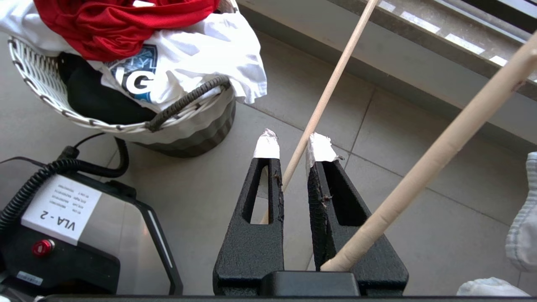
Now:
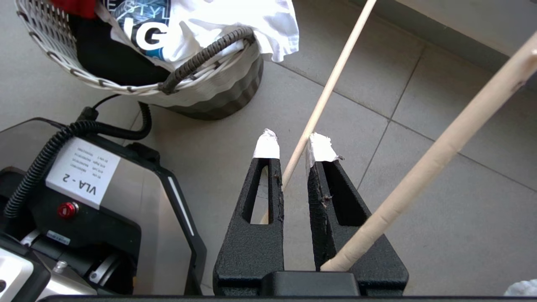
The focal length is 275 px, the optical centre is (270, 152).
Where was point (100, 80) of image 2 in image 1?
[90, 120]
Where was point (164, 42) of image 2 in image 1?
[151, 87]
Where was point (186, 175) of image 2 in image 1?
[163, 211]
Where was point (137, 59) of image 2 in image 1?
[125, 102]
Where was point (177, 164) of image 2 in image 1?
[153, 200]
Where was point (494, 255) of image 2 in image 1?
[452, 272]
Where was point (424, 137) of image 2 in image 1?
[381, 167]
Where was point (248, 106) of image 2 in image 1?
[223, 144]
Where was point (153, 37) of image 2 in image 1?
[142, 83]
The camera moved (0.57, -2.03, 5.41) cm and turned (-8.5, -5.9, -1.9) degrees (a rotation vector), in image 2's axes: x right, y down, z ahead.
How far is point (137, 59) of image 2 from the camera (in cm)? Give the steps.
Match in image 1: (125, 102)
Lens distortion: small
Without the rotation = (125, 102) rotated by (8.5, 5.9, 1.9) degrees = (157, 57)
Disparity in x = 157 - 137 = 20 px
Pixels from centre = 157 - 270 = -113 px
Depth = (focal length * move right - pixels from centre * move ahead) / disparity = (275 * 0.57 - (-113) * 5.41) / 20 = (156.75 - (-611.33)) / 20 = 768.08 / 20 = 38.4 cm
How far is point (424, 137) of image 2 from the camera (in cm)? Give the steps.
Match in image 1: (381, 167)
Lens distortion: small
Without the rotation = (381, 167) rotated by (8.5, 5.9, 1.9) degrees = (416, 130)
Disparity in x = 416 - 424 = -8 px, too small to triangulate
Estimated depth ≈ 70.8 cm
